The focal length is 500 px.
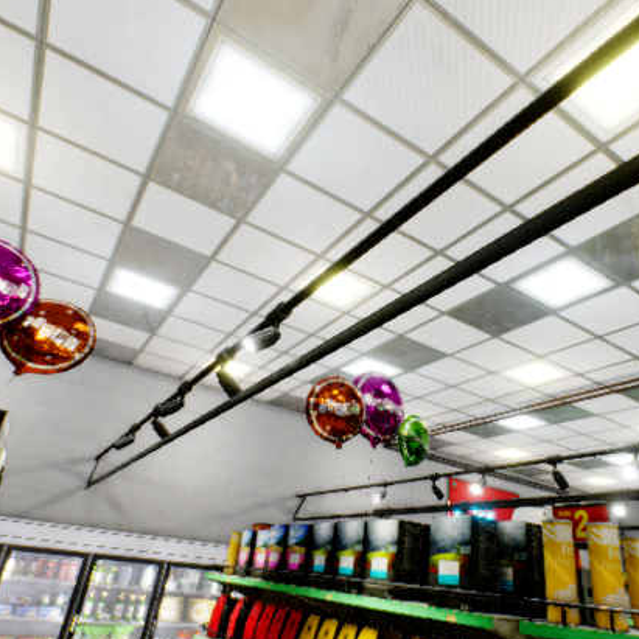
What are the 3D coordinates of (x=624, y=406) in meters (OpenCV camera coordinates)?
(5.13, 1.46, 7.83)

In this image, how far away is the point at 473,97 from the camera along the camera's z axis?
3311mm

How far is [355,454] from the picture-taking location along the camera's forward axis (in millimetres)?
10854

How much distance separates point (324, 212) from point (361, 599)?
3.16 meters

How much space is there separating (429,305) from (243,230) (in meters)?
2.33

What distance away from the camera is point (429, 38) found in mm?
3015

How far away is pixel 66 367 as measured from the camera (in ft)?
12.3

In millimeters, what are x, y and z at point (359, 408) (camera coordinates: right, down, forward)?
(394, 820, 4563)

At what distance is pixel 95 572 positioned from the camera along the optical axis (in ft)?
24.3

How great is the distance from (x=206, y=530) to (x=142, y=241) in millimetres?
5617

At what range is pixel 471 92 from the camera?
129 inches

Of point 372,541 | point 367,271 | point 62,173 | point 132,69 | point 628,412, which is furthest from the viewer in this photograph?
point 628,412

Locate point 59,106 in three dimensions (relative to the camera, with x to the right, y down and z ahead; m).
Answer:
(-1.95, -1.63, 4.05)

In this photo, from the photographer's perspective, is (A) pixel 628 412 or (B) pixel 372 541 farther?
(A) pixel 628 412

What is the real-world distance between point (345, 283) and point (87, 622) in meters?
5.75

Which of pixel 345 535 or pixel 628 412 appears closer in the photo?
pixel 345 535

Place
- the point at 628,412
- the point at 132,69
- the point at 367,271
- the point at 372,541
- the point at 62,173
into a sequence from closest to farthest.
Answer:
the point at 372,541
the point at 132,69
the point at 62,173
the point at 367,271
the point at 628,412

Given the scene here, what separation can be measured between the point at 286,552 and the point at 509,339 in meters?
3.84

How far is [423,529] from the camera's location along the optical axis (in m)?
3.31

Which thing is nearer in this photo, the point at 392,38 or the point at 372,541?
the point at 392,38

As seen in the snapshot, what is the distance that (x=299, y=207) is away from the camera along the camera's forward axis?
183 inches

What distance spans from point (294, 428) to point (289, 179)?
22.8 ft

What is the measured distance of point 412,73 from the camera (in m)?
3.25
